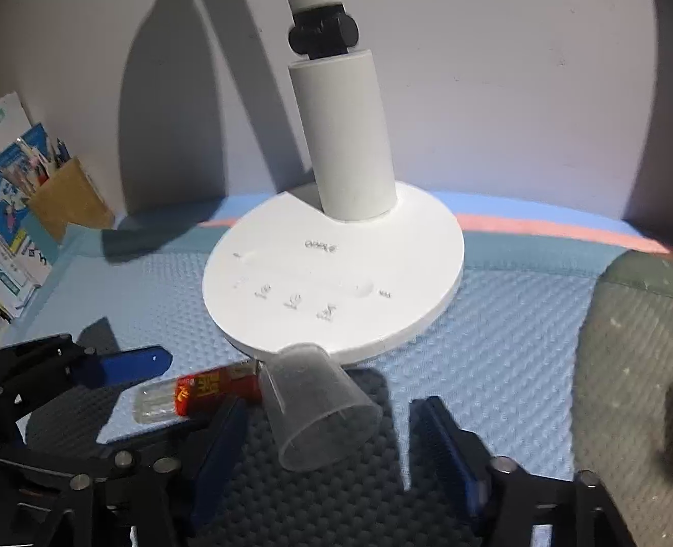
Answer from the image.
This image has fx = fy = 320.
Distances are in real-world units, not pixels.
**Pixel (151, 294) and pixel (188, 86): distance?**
19.1 centimetres

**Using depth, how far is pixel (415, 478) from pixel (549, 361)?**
8.2 centimetres

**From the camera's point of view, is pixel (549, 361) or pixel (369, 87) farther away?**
pixel (369, 87)

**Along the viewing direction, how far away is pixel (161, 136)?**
27.4 centimetres

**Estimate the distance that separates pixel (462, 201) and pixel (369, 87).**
12.2 centimetres

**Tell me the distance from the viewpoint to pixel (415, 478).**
9.9 centimetres

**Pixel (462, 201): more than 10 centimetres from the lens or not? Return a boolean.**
true

